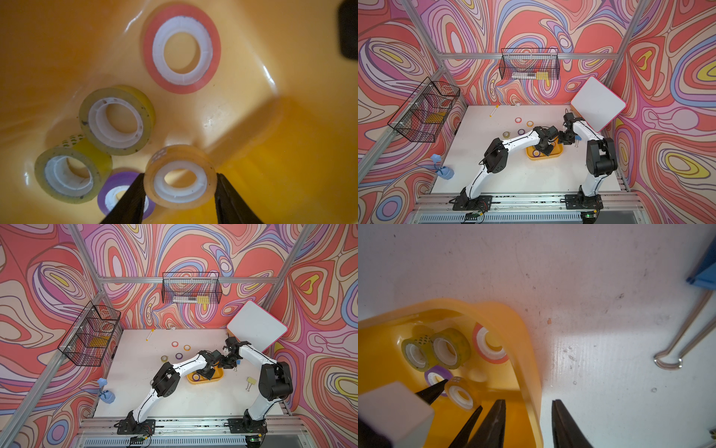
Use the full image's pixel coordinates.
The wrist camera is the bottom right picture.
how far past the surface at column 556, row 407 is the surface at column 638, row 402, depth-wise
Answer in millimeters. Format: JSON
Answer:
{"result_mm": 59}
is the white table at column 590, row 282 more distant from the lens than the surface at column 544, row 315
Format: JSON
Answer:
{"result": false}
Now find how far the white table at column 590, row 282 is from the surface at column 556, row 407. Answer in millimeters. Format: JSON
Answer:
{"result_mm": 98}
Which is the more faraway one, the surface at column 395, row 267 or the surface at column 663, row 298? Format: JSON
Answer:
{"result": "surface at column 395, row 267"}
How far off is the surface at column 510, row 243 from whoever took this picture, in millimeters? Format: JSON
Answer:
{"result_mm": 114}
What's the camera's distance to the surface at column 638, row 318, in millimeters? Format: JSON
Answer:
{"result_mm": 111}
